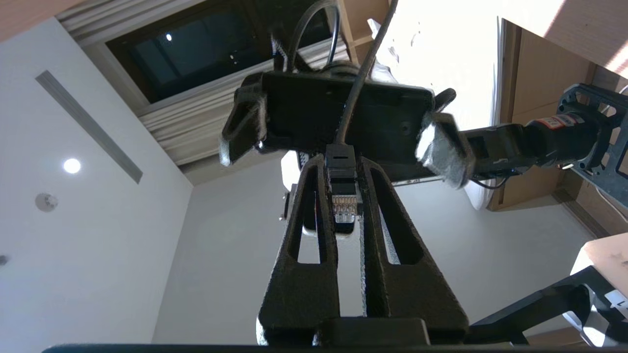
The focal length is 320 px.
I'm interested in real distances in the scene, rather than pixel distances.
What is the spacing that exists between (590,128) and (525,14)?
20.4 cm

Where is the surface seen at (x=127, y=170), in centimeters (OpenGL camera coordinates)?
(-150.2, 5.0, -255.4)

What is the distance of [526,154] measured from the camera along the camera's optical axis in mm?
505

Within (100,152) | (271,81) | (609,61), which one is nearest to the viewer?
(271,81)

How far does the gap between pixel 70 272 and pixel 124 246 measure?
0.419m

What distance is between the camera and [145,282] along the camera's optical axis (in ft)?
7.755

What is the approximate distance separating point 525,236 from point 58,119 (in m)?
2.964

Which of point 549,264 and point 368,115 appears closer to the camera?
point 368,115

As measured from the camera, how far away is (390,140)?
223 mm

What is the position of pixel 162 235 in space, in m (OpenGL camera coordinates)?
(-1.286, -0.497, -2.685)

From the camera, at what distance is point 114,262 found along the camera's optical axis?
7.139ft

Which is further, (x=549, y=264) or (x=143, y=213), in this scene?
(x=143, y=213)

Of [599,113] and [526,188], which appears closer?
[599,113]

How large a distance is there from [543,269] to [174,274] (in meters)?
2.523

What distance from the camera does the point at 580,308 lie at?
10.76 inches

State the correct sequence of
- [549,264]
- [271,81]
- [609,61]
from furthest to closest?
1. [549,264]
2. [609,61]
3. [271,81]

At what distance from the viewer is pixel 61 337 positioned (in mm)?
1730

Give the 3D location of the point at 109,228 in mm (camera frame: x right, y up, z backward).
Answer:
(-1439, -365, -2226)

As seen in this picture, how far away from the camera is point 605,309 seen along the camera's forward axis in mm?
250

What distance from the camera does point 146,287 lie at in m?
2.360

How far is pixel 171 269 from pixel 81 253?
76.3cm

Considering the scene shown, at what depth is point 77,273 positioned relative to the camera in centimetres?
191.4

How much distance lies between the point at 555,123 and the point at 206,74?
2.963 meters
